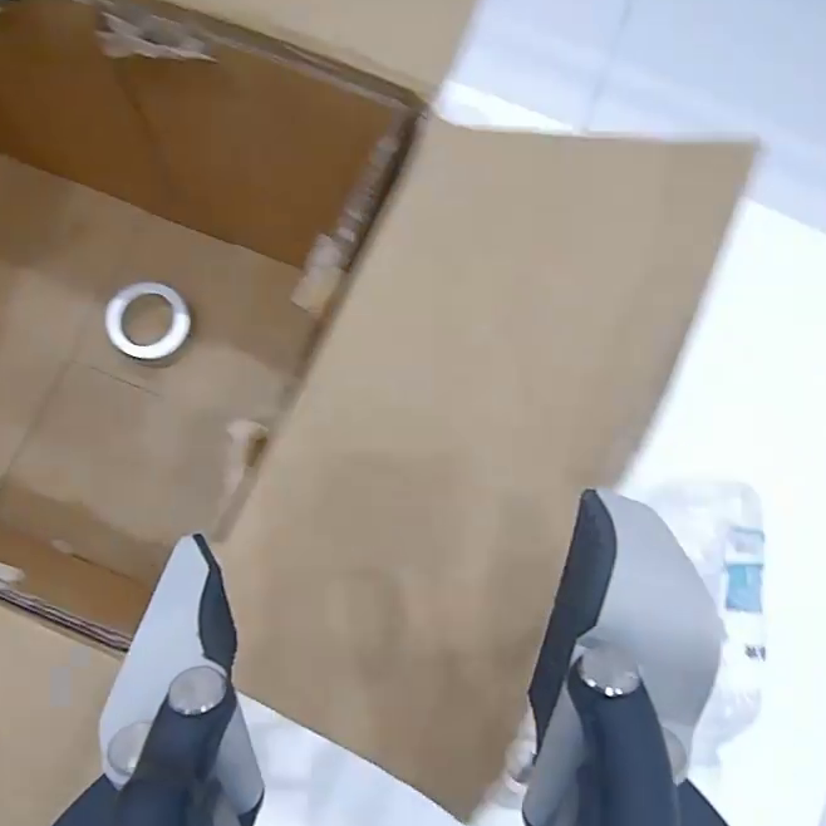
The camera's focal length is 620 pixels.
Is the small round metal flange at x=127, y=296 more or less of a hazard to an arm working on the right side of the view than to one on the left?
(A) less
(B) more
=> (A) less
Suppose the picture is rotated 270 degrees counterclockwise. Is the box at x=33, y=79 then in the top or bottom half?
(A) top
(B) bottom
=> (A) top
